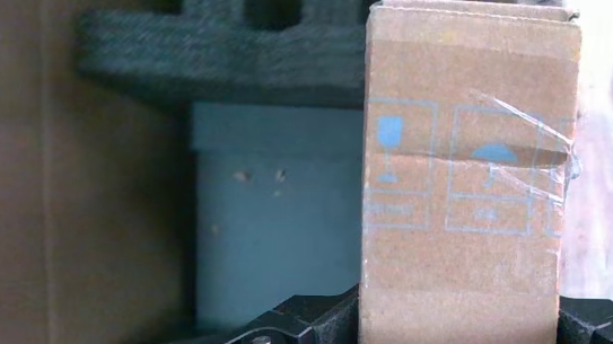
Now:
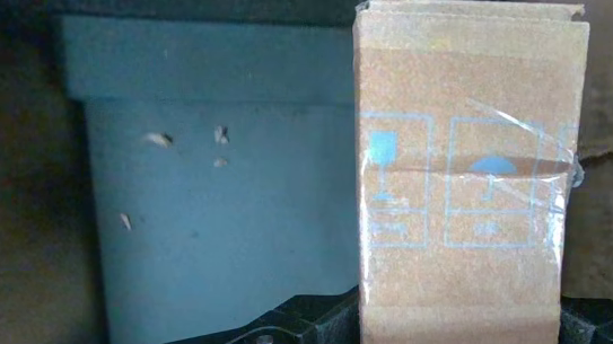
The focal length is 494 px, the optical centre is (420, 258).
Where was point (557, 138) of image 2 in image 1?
moved
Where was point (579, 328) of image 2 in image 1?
on the gripper
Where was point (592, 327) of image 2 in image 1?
on the gripper
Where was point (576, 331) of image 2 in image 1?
on the gripper
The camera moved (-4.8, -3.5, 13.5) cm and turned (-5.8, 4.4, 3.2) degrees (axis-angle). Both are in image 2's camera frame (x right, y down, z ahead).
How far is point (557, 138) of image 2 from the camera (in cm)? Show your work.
Match in image 1: it moved, so can't triangulate
Estimated depth ≈ 11.7 cm
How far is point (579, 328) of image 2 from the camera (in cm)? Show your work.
Match in image 1: it moves with the camera, so can't triangulate
Estimated depth ≈ 12.4 cm
